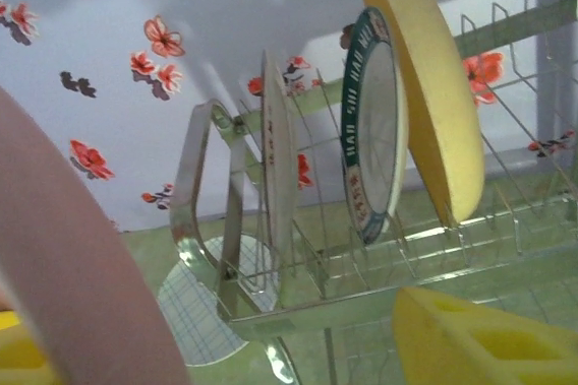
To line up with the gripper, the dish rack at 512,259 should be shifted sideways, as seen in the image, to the left.
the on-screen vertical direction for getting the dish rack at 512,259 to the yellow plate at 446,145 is up
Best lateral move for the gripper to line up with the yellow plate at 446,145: right.
